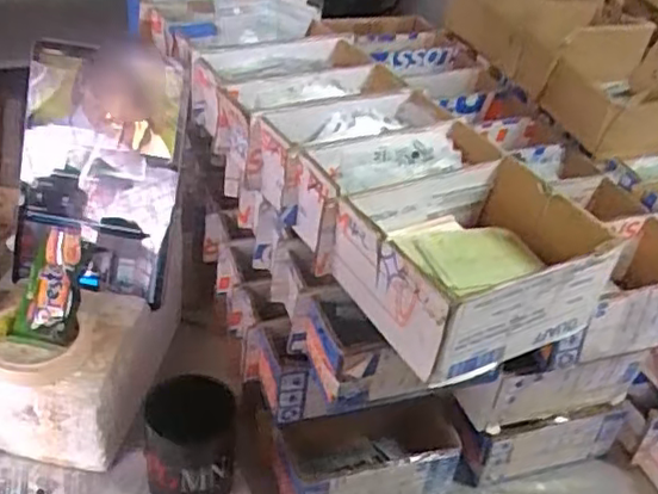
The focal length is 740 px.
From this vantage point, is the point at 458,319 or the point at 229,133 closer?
the point at 458,319

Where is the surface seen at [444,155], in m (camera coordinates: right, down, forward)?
(0.096, -0.076, 0.629)

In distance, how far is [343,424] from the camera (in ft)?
2.358

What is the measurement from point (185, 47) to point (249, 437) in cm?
39.2

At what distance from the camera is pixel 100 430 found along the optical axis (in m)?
0.651

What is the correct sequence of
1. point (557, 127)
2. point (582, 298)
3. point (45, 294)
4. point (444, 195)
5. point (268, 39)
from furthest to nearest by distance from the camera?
point (557, 127)
point (268, 39)
point (45, 294)
point (444, 195)
point (582, 298)

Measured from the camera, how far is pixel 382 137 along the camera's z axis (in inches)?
24.57

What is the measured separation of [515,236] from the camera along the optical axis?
600 mm

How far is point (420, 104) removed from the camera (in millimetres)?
701

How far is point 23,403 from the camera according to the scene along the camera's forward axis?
64.8 centimetres

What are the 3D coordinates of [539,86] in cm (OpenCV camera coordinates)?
(24.2, -18.5, 87.3)

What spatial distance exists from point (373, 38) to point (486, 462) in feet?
2.009

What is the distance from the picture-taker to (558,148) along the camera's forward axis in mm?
807

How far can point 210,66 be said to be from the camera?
70.5 cm

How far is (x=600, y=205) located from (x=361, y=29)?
1.531ft

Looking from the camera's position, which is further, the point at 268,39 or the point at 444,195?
the point at 268,39

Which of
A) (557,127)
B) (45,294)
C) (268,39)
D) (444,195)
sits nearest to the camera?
(444,195)

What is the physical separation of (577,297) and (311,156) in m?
0.216

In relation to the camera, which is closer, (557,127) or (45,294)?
(45,294)

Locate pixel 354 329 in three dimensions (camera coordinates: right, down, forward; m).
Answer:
(0.020, 0.065, 0.579)

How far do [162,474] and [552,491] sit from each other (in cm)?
37.2

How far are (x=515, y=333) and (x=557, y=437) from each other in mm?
246

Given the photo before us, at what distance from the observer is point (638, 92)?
0.879 metres
